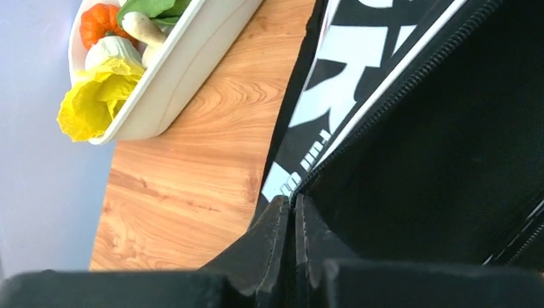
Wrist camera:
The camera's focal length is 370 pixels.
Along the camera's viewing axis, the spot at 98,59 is 504 millimetres out.
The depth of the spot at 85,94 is 431 millimetres.
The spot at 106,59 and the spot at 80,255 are 343 millimetres apart.
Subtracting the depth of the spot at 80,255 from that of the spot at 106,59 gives -151 millimetres.
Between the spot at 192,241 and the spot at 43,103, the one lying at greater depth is the spot at 43,103.
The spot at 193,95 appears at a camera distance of 471 millimetres.
